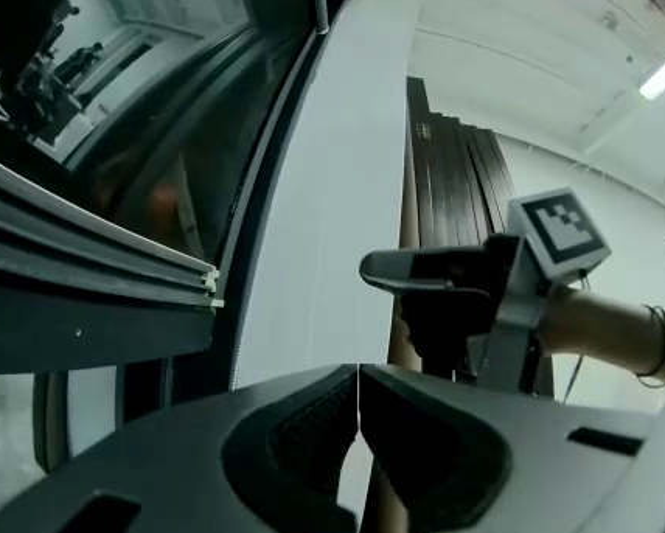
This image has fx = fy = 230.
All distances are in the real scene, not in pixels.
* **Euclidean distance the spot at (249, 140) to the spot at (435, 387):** 0.458 m.
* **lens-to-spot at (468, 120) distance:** 1.583 m.
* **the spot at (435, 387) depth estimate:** 0.074 m.
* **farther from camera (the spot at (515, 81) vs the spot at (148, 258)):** The spot at (515, 81).
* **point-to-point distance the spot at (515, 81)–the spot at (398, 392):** 2.324 m.
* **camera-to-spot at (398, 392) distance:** 0.079 m.
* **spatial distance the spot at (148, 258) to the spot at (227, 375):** 0.233 m.
